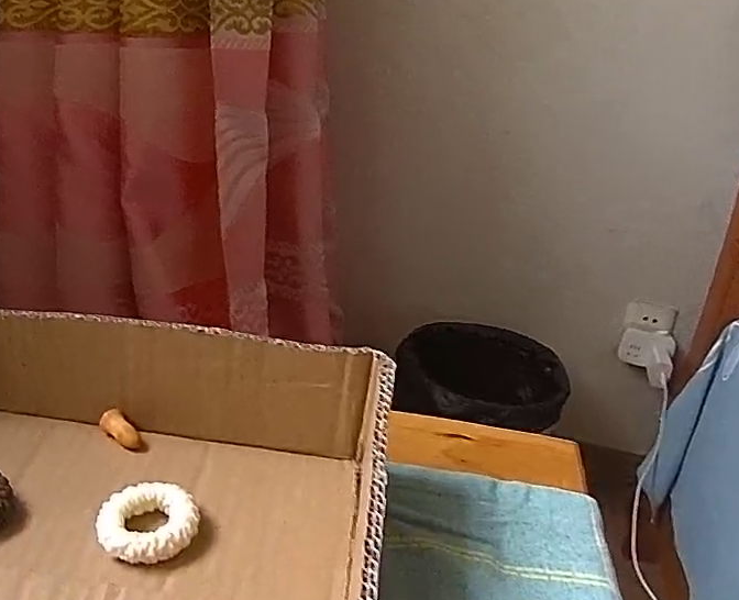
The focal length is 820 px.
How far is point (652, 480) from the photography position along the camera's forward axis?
1118mm

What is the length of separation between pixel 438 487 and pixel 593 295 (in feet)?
2.988

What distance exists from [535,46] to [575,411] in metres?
0.593

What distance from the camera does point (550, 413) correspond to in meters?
1.117

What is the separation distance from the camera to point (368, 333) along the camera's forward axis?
4.284 ft

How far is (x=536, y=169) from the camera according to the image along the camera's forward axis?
1.190 meters

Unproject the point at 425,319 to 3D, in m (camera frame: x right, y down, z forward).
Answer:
(0.087, 0.029, 1.291)

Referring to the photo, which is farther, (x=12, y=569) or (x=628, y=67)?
(x=628, y=67)

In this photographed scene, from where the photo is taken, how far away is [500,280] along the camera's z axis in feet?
4.137

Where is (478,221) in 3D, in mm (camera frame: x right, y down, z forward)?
(165, -120, 1226)

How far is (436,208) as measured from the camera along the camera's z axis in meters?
1.220

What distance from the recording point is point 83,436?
0.390 meters

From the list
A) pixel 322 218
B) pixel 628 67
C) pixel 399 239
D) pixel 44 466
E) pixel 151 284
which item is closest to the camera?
pixel 44 466

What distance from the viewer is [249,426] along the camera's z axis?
40.0 centimetres

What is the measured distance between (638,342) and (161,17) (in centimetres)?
87.2

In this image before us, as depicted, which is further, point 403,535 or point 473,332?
point 473,332

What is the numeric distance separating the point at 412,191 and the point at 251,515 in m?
0.902

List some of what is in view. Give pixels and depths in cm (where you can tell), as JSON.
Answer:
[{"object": "open cardboard box", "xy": [360, 569], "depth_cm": 24.9}, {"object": "white knitted ring", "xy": [147, 522]}, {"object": "black bin", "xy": [483, 377]}]
